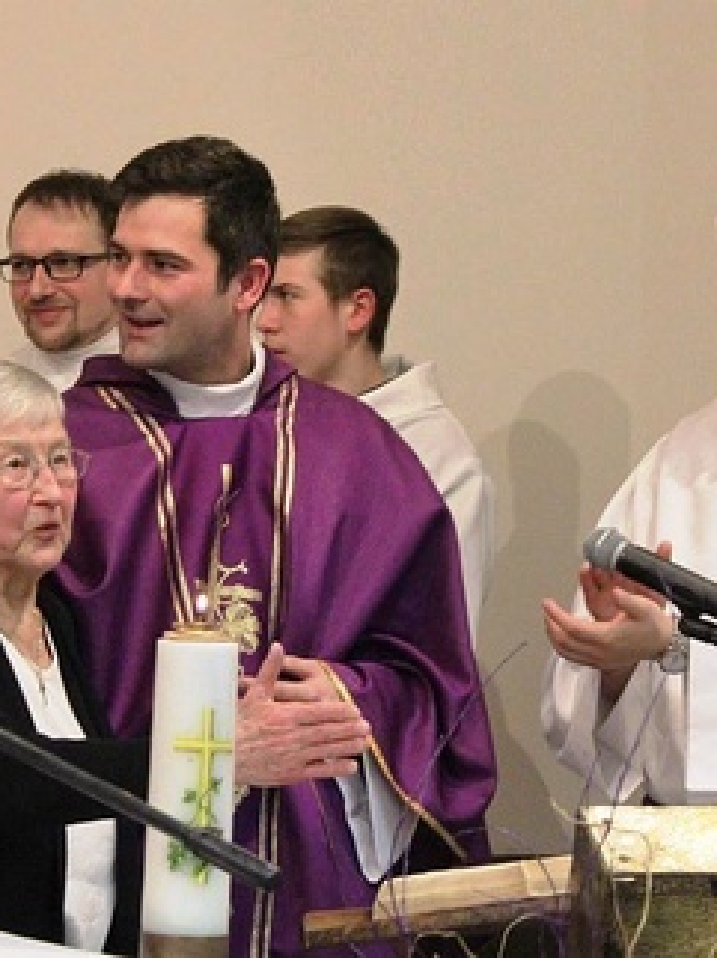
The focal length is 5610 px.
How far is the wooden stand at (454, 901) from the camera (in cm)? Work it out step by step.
Opposite edges: (303, 923), (570, 884)
Actual size ~ 31.0 cm
Size in pixels = sqrt((570 - 303)**2 + (923 - 884)**2) = 270 px
Distance = focal length * actual size / size in pixels = 5610 * 31.0 / 270 = 644.1 cm
